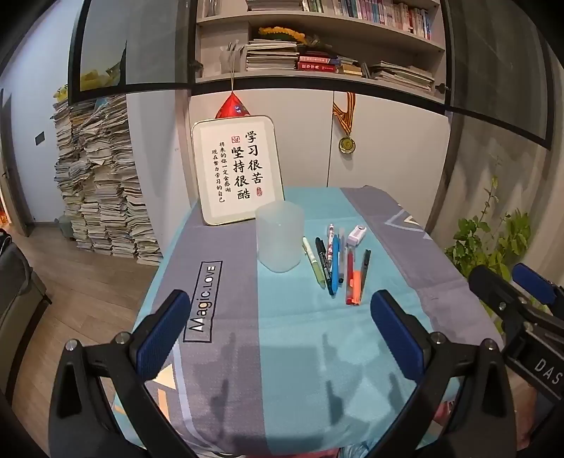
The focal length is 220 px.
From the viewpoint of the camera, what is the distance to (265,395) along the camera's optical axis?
0.18 meters

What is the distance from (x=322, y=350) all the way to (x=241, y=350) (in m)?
0.10

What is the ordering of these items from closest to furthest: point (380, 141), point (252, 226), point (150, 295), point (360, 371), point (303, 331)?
point (360, 371) < point (303, 331) < point (150, 295) < point (252, 226) < point (380, 141)

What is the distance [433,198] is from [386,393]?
940mm

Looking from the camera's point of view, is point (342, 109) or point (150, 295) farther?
point (342, 109)

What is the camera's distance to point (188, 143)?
0.72 m

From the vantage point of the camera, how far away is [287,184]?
819 mm

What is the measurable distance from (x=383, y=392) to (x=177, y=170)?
853mm

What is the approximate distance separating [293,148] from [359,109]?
0.933ft

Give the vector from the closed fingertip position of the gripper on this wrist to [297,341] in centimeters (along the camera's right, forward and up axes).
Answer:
(1.8, 11.4, -10.5)

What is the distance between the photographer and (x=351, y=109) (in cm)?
64.5

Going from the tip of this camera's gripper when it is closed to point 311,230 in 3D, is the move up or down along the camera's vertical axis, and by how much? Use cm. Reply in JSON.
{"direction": "up", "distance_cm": 3.4}

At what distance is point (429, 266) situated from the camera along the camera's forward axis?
0.35 m

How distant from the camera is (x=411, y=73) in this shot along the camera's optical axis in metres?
0.62

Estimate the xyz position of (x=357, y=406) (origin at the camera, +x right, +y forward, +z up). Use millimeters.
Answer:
(82, 167, -192)

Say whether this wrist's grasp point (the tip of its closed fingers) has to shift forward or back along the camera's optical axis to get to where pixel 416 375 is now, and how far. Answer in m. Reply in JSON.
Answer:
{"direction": "back", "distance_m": 0.077}

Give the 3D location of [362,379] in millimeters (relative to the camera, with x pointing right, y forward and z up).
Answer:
(93, 194, -174)

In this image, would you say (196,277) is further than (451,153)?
No

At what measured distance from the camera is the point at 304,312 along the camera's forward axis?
285mm

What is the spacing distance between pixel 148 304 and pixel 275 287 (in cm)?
20.8

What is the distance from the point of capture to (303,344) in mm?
241

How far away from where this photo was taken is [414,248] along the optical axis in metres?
0.40

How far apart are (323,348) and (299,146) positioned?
67.1 cm

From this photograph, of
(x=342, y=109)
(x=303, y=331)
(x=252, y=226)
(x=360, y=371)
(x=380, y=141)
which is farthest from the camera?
(x=380, y=141)

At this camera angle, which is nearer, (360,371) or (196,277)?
(360,371)

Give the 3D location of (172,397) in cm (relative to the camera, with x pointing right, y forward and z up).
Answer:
(-12.6, 16.6, -19.0)

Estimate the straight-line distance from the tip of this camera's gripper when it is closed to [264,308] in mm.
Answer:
178
